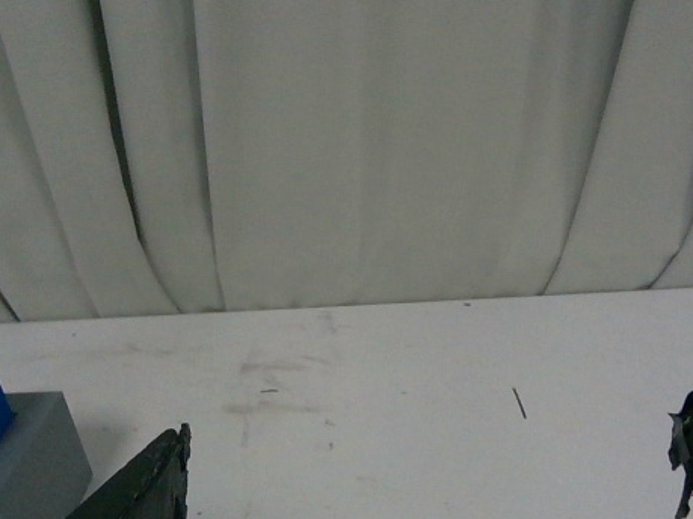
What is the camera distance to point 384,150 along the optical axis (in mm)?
525

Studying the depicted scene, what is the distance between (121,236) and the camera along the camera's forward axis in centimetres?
54.7

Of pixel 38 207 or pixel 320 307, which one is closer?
pixel 38 207

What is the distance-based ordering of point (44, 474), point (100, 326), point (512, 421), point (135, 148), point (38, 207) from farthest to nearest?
point (100, 326) → point (38, 207) → point (135, 148) → point (512, 421) → point (44, 474)

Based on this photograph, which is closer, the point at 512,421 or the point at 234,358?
the point at 512,421

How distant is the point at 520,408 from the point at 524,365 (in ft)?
0.196

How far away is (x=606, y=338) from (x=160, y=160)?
437 mm

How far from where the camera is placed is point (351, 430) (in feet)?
1.527

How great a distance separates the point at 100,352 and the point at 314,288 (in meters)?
0.214

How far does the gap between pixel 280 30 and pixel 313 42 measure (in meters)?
0.027

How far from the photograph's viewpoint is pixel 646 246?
1.963 feet

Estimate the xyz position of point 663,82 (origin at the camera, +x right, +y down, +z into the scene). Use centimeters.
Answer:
(26.2, -14.7, 49.9)

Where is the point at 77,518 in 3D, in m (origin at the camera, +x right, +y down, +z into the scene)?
(-0.035, 0.033, 0.076)

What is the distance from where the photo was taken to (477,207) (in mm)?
561

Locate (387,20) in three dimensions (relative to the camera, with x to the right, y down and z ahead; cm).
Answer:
(3.1, -18.2, 47.0)

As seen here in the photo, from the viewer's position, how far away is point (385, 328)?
0.591m

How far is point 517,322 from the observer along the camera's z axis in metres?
0.595

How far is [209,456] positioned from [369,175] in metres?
0.271

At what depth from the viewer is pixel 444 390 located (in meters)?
0.506

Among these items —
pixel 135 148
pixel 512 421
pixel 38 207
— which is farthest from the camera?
pixel 38 207

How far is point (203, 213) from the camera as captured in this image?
0.549m

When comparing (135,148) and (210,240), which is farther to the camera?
(210,240)

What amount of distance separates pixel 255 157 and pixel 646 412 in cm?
38.6
